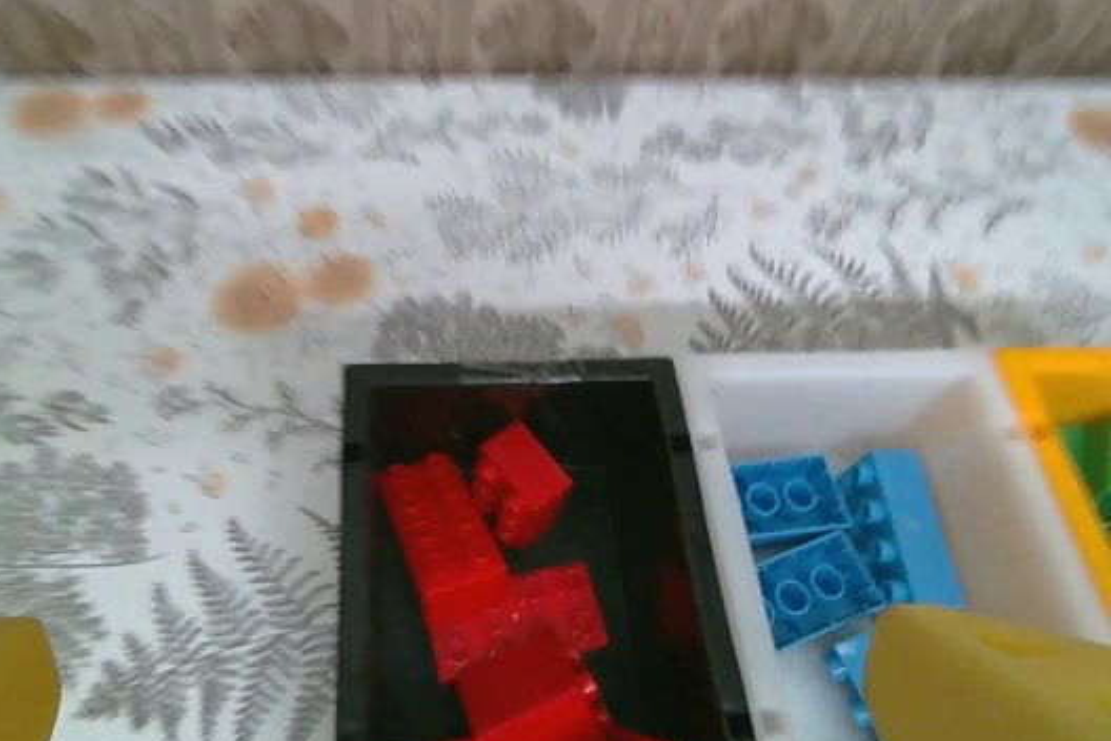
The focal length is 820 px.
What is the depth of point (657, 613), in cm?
28.7
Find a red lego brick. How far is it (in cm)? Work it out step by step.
Pixel: (453, 556)
Edges: (421, 462), (474, 616)
Apparent size = √((474 − 421)² + (616 − 462)²) = 163 px
Real size ≈ 6.2 cm
Distance = focal length × real size ÷ apparent size = 820 × 6.2 ÷ 163 = 31.2 cm
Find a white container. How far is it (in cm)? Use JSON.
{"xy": [939, 405], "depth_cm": 30.9}
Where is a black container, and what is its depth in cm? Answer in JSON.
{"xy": [609, 419], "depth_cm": 31.8}
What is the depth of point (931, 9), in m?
0.47
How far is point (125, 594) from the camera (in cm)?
32.4
